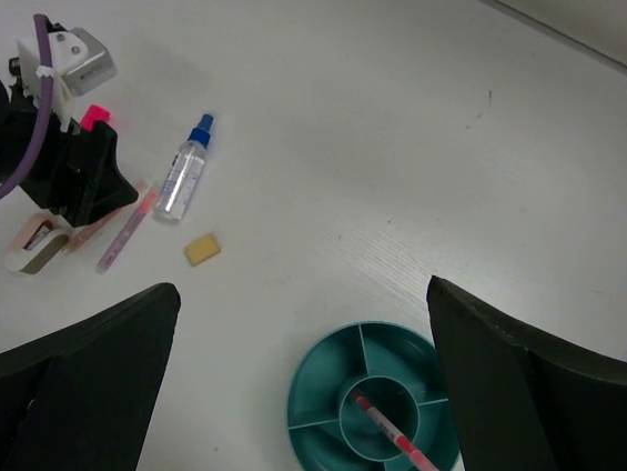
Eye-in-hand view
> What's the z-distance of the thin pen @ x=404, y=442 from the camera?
322 millimetres
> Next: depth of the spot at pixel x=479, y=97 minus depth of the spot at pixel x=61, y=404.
449 millimetres
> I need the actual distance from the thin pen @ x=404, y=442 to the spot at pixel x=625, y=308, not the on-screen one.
316 millimetres
